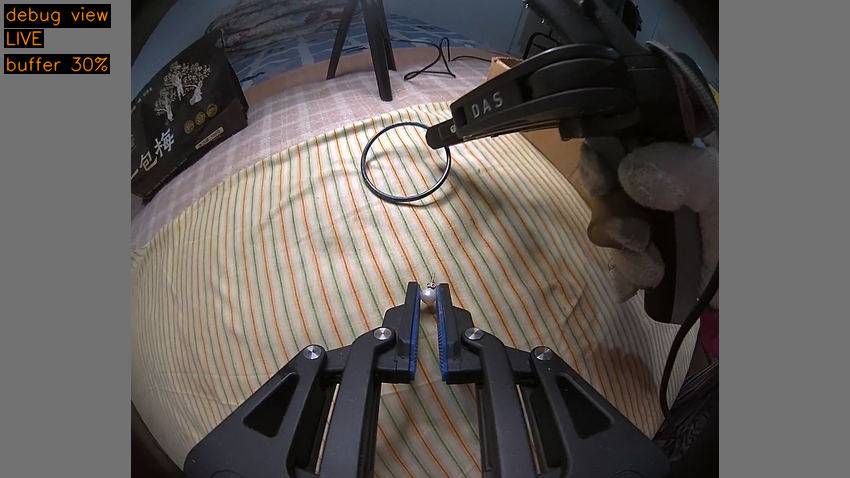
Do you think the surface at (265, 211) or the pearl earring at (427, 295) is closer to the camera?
pearl earring at (427, 295)
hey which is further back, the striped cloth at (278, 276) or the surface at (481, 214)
surface at (481, 214)
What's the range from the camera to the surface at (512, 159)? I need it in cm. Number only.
19.6
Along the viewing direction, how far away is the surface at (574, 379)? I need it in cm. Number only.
4.6
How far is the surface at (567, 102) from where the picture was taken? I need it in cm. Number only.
4.6
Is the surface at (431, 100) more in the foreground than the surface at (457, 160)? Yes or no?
no
